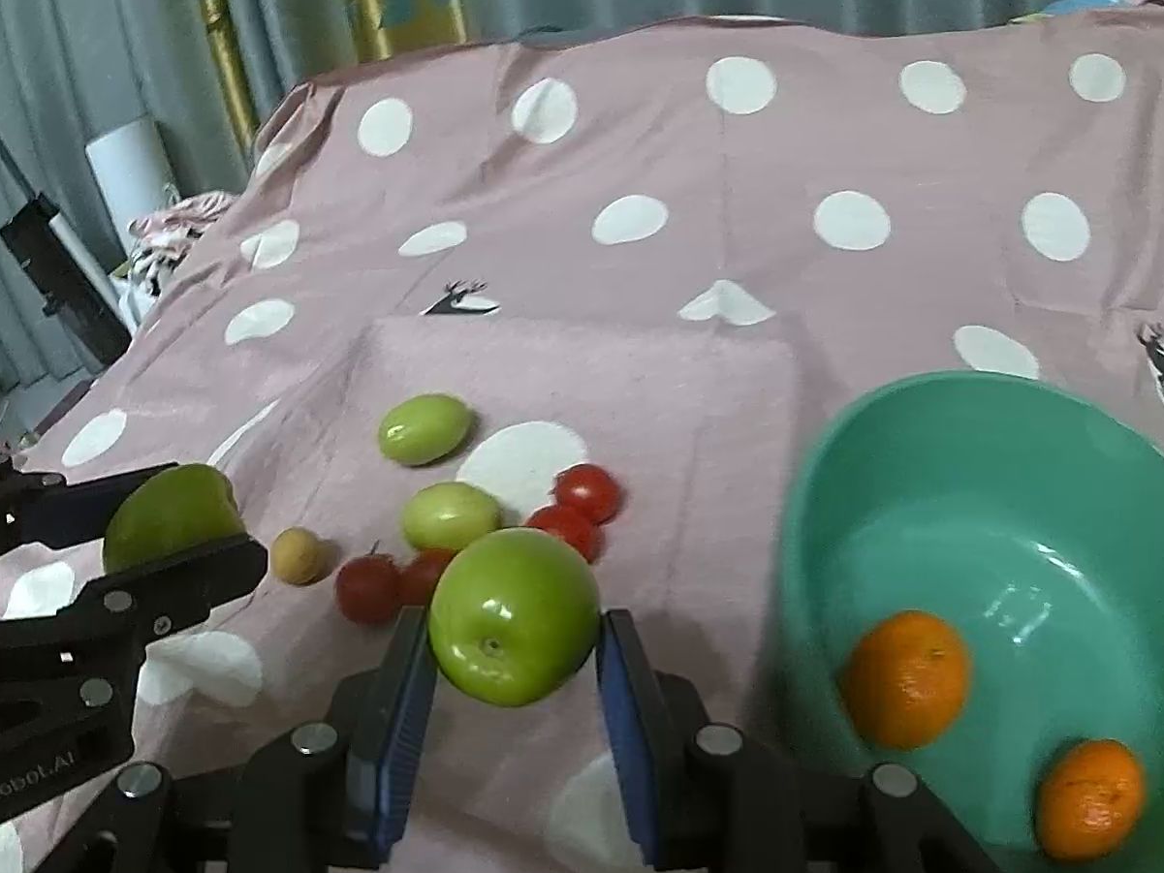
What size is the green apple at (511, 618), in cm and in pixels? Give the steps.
True size ≈ 3.5 cm
Endpoints: (448, 681), (578, 552)
Size in pixels = √((578 − 448)² + (681 − 552)²) = 183 px
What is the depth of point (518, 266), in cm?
48.7
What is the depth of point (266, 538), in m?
0.298
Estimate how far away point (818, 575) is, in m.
0.198
